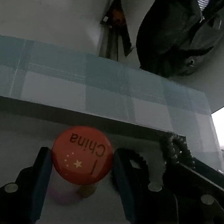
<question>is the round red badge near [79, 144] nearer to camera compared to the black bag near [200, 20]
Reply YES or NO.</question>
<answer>YES</answer>
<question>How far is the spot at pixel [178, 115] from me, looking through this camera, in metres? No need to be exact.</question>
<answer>about 0.29 m</answer>
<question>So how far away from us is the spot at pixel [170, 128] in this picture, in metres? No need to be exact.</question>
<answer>about 0.27 m</answer>
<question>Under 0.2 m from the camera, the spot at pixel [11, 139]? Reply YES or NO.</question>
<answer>YES</answer>
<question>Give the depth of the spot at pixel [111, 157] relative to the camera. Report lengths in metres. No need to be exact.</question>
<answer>about 0.12 m</answer>
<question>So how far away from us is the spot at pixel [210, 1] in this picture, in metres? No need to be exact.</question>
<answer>about 0.36 m</answer>
